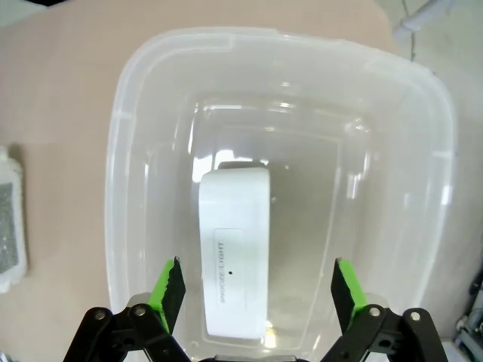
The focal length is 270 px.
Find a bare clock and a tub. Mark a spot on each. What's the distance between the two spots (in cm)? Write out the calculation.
Bare clock: at (235, 250), depth: about 18.3 cm
Tub: at (132, 121), depth: about 15.0 cm
Offset across the image: about 10.1 cm
Depth offset = 18.3 - 15.0 = 3.3 cm
Distance = sqrt(offset across the image^2 + depth offset^2) = sqrt(10.1^2 + 3.3^2) = 10.6 cm
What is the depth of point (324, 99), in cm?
21.8
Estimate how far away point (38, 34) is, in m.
0.234
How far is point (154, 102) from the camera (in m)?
0.166
